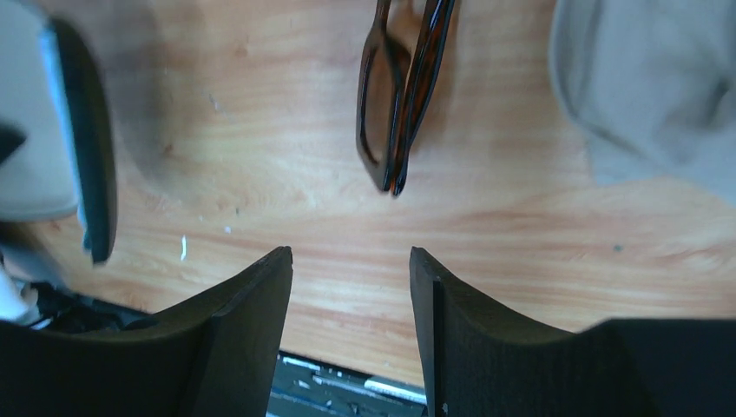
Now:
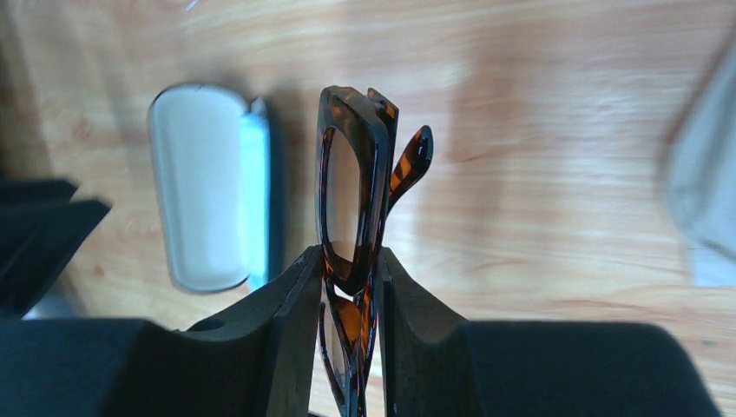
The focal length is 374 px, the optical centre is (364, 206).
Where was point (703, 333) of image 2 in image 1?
[613, 237]
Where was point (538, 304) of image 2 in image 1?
[447, 221]
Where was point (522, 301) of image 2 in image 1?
[430, 219]
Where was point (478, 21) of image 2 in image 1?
out of view
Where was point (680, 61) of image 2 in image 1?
out of view
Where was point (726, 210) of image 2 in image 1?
[608, 87]
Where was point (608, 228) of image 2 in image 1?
[504, 127]
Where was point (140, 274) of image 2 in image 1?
hidden
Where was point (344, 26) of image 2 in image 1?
out of view
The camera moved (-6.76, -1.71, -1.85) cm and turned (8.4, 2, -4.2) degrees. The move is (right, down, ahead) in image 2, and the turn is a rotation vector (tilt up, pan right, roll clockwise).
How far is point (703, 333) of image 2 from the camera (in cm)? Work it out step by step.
Same point in image 1: (613, 237)
Lens distortion: small
Without the rotation = (613, 237) rotated by (-8.4, -2, 4.2) degrees = (596, 310)
Disparity in x = 596 − 703 = -107 px
Pixels from centre = 596 − 364 = 232 px
Depth = (focal length × move right − pixels from centre × move ahead) ÷ disparity = (374 × (-6.76) − 232 × (-1.85)) ÷ (-107) = (-2528.24 − (-429.2)) ÷ (-107) = -2099.04 ÷ (-107) = 19.6 cm
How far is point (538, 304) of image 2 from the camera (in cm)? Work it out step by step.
Same point in image 1: (447, 221)
Lens distortion: small
Without the rotation = (447, 221) rotated by (-8.4, -2, 4.2) degrees = (431, 282)
Disparity in x = 431 − 538 = -107 px
Pixels from centre = 431 − 364 = 67 px
Depth = (focal length × move right − pixels from centre × move ahead) ÷ disparity = (374 × (-6.76) − 67 × (-1.85)) ÷ (-107) = (-2528.24 − (-123.95)) ÷ (-107) = -2404.29 ÷ (-107) = 22.5 cm
